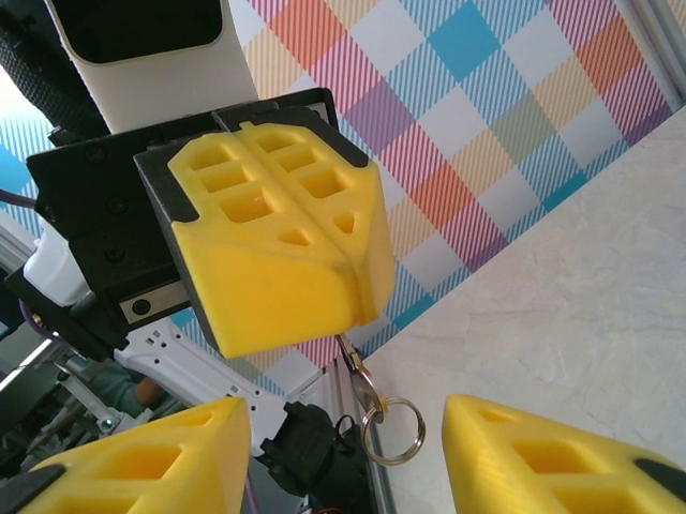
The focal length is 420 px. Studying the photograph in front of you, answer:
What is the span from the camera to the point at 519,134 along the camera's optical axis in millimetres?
714

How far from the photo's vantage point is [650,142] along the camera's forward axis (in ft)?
2.099

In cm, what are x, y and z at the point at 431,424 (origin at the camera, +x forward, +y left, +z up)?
(52.7, -11.7, -20.9)

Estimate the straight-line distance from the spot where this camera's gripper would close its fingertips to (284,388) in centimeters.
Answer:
78.7

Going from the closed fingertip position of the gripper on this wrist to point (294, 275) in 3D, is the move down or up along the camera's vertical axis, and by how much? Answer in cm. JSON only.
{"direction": "up", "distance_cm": 3.2}

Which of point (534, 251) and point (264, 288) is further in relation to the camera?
point (534, 251)

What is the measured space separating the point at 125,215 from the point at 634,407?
17.17 inches

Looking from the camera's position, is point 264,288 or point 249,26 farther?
point 249,26

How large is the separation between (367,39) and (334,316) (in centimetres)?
66.6

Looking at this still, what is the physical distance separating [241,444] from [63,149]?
9.2 centimetres

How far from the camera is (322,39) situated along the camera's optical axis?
64.0 centimetres

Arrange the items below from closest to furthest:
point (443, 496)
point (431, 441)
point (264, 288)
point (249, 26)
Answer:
1. point (264, 288)
2. point (443, 496)
3. point (431, 441)
4. point (249, 26)

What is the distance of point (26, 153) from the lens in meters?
0.653

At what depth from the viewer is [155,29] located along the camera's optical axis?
121 mm

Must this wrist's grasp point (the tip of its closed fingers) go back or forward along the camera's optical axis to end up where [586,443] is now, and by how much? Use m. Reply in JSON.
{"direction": "back", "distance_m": 0.025}

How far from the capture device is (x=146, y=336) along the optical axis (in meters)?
0.456

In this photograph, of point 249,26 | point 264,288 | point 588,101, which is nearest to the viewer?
point 264,288

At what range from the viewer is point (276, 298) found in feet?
0.271

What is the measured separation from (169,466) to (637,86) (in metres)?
0.889

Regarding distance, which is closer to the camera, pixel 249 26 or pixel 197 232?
pixel 197 232

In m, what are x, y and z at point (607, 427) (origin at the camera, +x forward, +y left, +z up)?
(0.377, -0.243, -0.153)

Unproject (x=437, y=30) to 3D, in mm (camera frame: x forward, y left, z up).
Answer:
(651, -155, 355)

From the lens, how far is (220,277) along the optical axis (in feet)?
0.275

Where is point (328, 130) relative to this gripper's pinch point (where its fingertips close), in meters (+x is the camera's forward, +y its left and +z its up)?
(0.024, 0.004, 0.071)

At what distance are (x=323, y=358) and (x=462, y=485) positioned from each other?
0.765m

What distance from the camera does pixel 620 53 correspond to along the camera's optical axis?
0.684 meters

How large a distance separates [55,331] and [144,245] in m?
0.381
